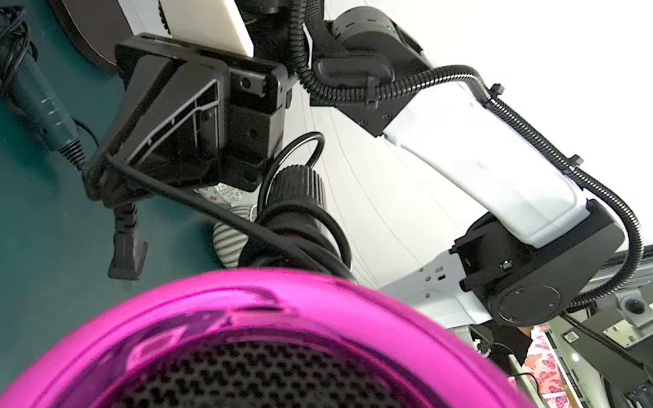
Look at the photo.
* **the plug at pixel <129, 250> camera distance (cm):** 18.2
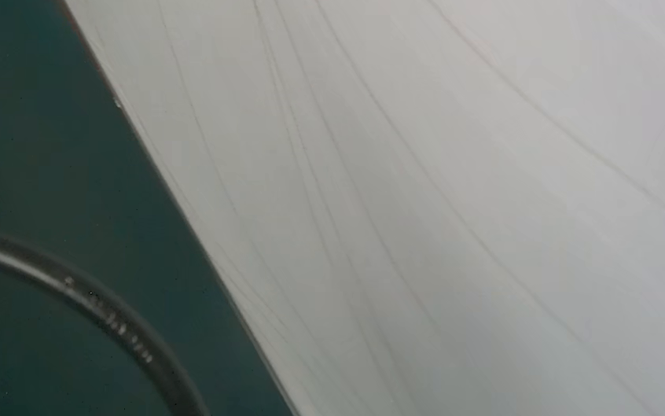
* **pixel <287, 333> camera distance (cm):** 60.7
